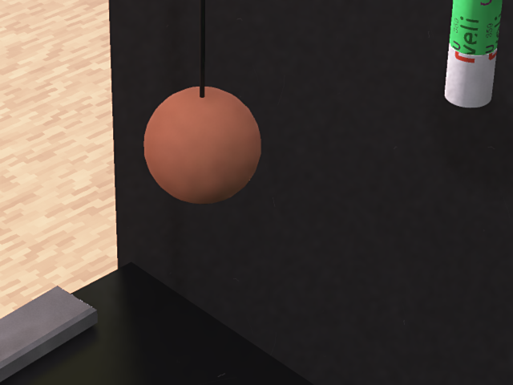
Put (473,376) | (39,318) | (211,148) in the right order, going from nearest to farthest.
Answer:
(211,148)
(473,376)
(39,318)

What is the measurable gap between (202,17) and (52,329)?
0.301 meters

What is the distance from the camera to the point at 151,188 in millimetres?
866

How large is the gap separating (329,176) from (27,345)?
18.3 centimetres

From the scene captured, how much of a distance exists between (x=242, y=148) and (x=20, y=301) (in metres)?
1.340

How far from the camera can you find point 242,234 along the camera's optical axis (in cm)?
82.2

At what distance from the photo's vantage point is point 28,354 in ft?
2.718

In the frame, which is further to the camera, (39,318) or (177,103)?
(39,318)

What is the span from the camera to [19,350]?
0.825 m

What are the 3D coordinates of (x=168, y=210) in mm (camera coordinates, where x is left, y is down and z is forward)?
(45, 9, 862)

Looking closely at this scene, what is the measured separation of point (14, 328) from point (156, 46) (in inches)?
6.25

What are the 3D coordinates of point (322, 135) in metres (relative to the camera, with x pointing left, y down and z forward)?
(-0.029, -0.026, 0.748)

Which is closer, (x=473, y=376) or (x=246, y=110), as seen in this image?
(x=246, y=110)

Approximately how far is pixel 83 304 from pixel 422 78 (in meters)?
0.253

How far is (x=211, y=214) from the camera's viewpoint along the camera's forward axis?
0.835 metres

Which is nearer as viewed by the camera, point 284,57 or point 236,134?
point 236,134

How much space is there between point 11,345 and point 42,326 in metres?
0.021

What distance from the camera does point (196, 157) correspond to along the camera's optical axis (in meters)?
0.591

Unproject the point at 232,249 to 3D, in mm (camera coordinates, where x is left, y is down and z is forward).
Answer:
(12, 28, 833)

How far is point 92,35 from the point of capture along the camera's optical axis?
2427 mm

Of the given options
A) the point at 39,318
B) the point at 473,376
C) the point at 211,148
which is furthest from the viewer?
the point at 39,318

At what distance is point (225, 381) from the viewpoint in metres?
0.827

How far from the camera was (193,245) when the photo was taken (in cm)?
85.8
